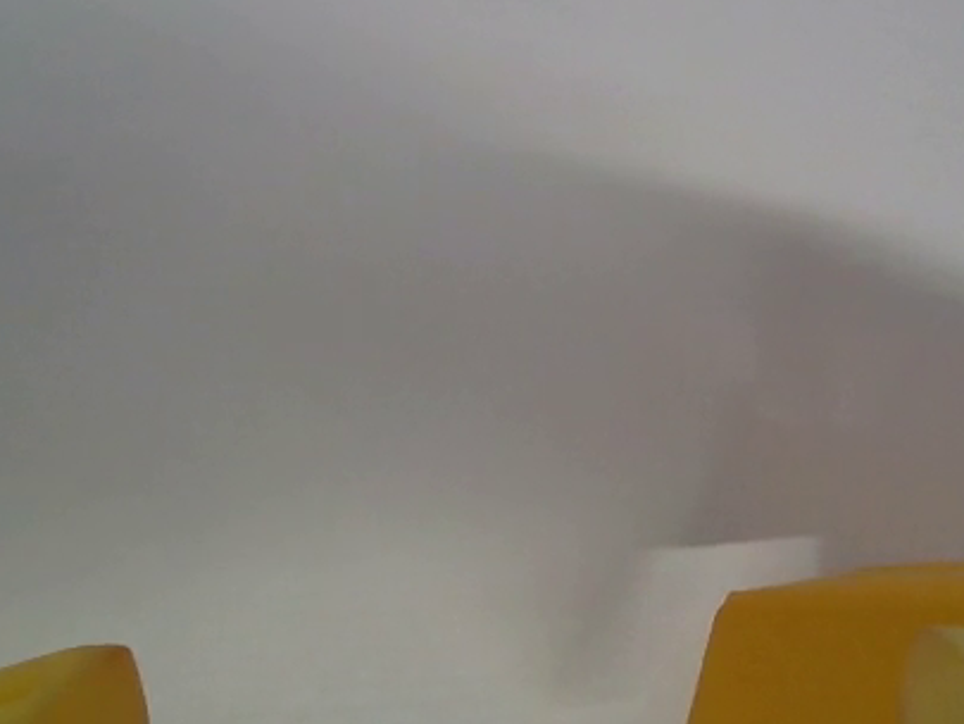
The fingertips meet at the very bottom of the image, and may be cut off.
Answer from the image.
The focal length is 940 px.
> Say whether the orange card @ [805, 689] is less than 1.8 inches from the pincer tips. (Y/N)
N
